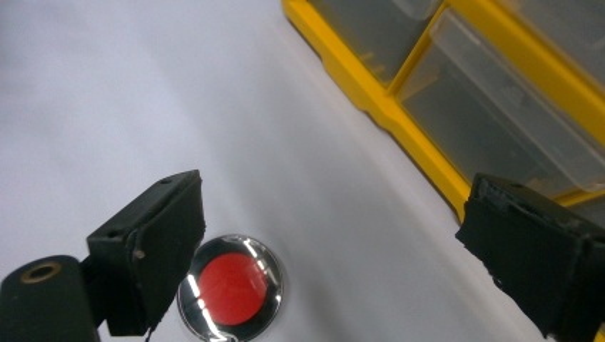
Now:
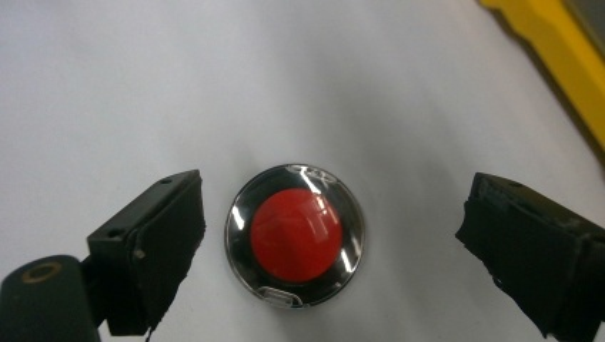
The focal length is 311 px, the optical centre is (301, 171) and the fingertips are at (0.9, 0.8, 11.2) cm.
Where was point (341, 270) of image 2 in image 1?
[266, 313]
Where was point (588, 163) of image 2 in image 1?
[443, 210]
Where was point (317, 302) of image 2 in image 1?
[248, 339]
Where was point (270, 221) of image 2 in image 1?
[212, 280]
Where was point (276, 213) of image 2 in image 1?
[216, 273]
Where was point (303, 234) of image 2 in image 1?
[236, 289]
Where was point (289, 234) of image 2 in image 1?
[226, 289]
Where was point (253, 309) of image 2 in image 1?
out of view
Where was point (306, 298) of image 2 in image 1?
[240, 336]
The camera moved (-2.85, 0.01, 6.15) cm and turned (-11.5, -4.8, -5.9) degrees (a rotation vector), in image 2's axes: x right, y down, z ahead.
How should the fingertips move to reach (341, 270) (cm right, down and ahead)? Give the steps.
In image 1: (266, 313)
Lens distortion: small
With the camera's turn undone = (266, 313) rotated by (11.5, 4.8, 5.9) degrees = (283, 240)
Shift in x = 283 − 341 = -58 px
Pixels from centre = 283 − 301 = -18 px
Depth = (focal length × move right − pixels from centre × move ahead) / shift = (311 × (-2.85) − (-18) × 6.15) / (-58) = (-886.35 − (-110.7)) / (-58) = -775.65 / (-58) = 13.4 cm
Right of the camera = (x − centre x) × depth / focal length = (341 − 301) × 13.4 / 311 = 1.7 cm
Down from the camera = (y − centre y) × depth / focal length = (270 − 171) × 13.4 / 311 = 4.3 cm
Offset = (right, down, depth) − fingertips = (1.7, 4.3, 13.4) − (0.9, 0.8, 11.2) = (0.8, 3.5, 2.2) cm
Would the fingertips close on that exact spot? no
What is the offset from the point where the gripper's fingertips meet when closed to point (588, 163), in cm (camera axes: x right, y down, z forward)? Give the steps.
In image 1: (443, 210)
Lens distortion: small
With the camera's turn undone = (443, 210) rotated by (11.5, 4.8, 5.9) degrees = (472, 164)
Shift in x = 472 − 588 = -116 px
Pixels from centre = 472 − 301 = 171 px
Depth = (focal length × move right − pixels from centre × move ahead) / shift = (311 × (-2.85) − 171 × 6.15) / (-116) = (-886.35 − 1051.65) / (-116) = -1938 / (-116) = 16.7 cm
Right of the camera ≈ 15.6 cm
Down from the camera ≈ -0.5 cm
Offset = (right, down, depth) − fingertips = (15.6, -0.5, 16.7) − (0.9, 0.8, 11.2) = (14.7, -1.3, 5.5) cm
Would the fingertips close on that exact spot? no
